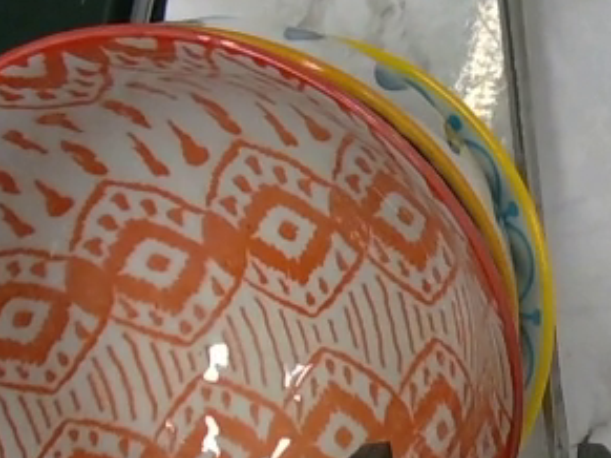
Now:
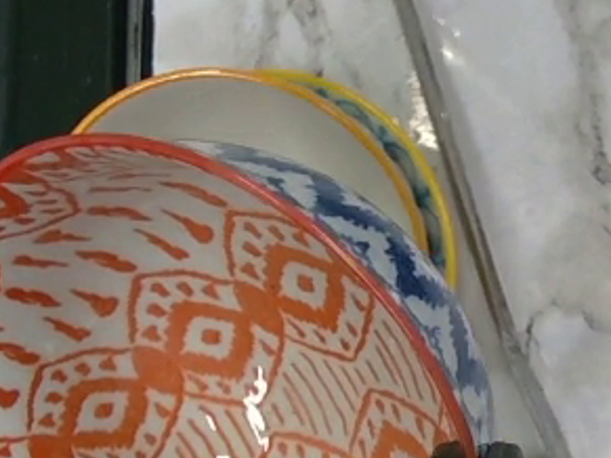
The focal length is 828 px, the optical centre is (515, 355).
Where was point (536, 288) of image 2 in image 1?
[605, 392]
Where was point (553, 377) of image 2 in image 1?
out of view
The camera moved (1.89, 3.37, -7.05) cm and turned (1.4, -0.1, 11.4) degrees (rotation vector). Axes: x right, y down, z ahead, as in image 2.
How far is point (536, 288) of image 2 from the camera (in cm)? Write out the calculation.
Match in image 1: (605, 392)
Lens distortion: small
Corrected for the turn = (605, 392) rotated by (-1.4, 0.1, -11.4) degrees = (614, 393)
Disparity in y = 393 - 288 = 105 px
Pixels from centre = 393 - 355 = 38 px
Depth = (focal length · move down - pixels from centre · move ahead) / disparity = (828 · 3.37 - 38 · (-7.05)) / 105 = (2790.36 - (-267.9)) / 105 = 3058.26 / 105 = 29.1 cm
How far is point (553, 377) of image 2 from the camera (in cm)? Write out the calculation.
Match in image 1: out of view, so can't triangulate
Estimated depth ≈ 29.5 cm
